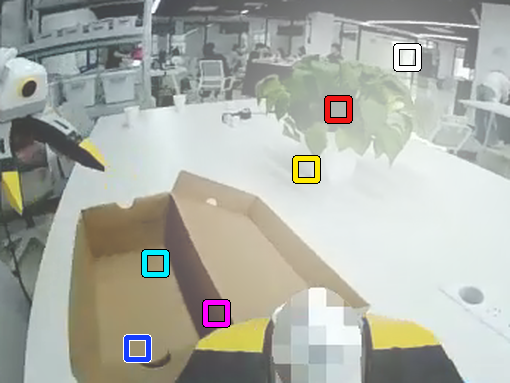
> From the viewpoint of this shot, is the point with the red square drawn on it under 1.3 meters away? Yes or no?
yes
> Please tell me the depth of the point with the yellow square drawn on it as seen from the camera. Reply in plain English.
That's 0.763 meters.
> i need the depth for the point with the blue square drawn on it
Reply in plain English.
I'd estimate 0.310 meters.
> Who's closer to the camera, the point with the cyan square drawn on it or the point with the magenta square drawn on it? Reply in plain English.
Should be the point with the magenta square drawn on it.
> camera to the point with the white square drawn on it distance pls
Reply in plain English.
It's about 5.038 meters away.
